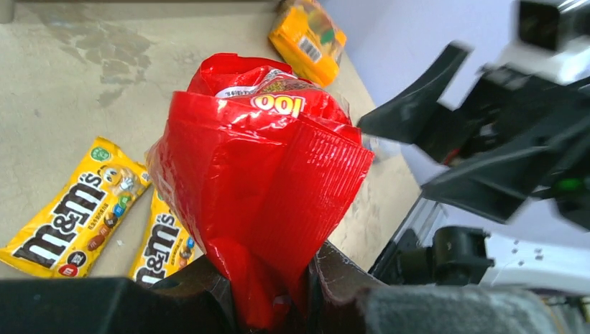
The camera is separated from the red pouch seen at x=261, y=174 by 8 cm.
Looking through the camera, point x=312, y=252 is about 9 cm away.
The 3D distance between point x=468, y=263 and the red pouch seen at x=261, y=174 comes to 45 cm.
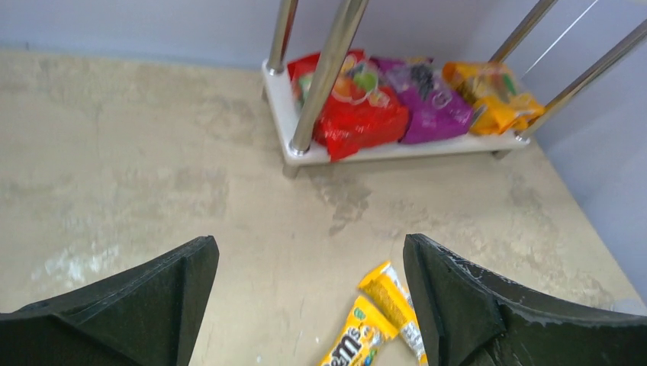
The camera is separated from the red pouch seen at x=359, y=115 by 43 cm.
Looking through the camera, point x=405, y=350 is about 42 cm away.
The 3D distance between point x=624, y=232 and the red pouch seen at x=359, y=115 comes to 62 cm.
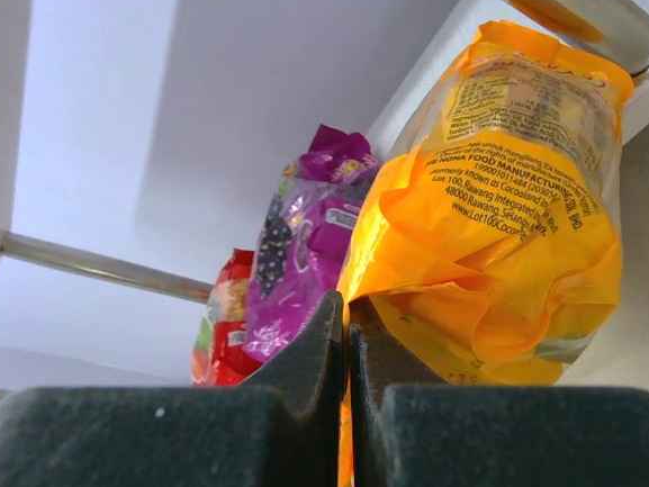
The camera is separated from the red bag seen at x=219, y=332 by 41 cm.
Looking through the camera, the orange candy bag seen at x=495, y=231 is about 11 cm away.
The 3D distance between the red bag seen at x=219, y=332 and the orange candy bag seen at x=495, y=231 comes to 33 cm.
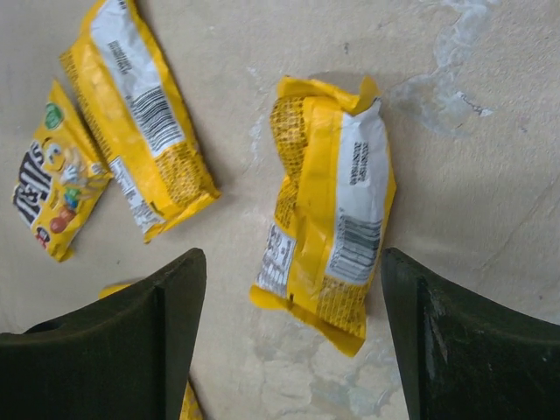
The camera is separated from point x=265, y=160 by 19 cm.
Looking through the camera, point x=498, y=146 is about 13 cm away.
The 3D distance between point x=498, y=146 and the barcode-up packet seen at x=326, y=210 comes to 7 cm.
